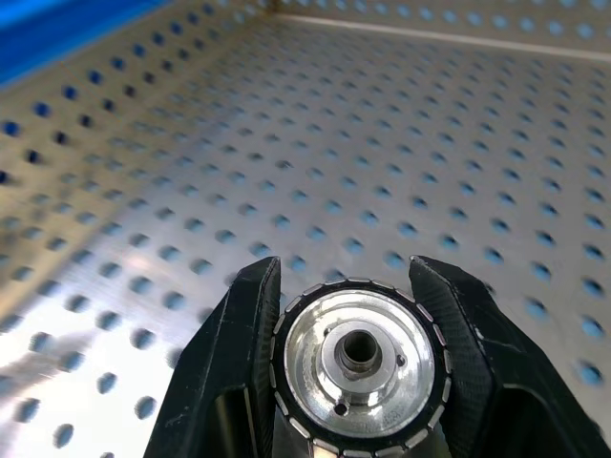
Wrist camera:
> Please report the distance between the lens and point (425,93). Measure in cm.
About 20.2 centimetres
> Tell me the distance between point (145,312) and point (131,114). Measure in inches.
About 4.9 inches
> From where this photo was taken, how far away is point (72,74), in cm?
About 17.1 centimetres
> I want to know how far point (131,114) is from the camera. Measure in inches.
About 8.0 inches
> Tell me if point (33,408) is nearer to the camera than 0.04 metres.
No
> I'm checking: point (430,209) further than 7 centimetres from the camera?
Yes
